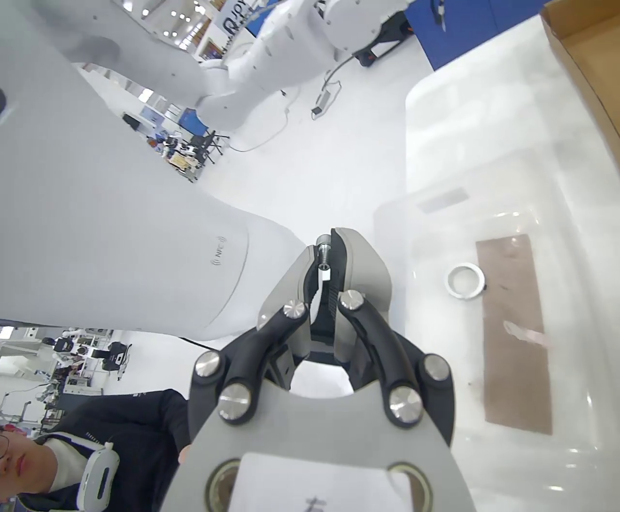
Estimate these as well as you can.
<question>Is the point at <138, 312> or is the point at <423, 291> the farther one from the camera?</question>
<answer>The point at <423, 291>.</answer>
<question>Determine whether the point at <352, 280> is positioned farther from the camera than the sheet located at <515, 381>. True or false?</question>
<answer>False.</answer>
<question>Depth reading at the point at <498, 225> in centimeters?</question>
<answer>30.5 cm.</answer>
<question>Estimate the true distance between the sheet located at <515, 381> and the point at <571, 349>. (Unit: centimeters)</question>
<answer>6.4 cm.</answer>
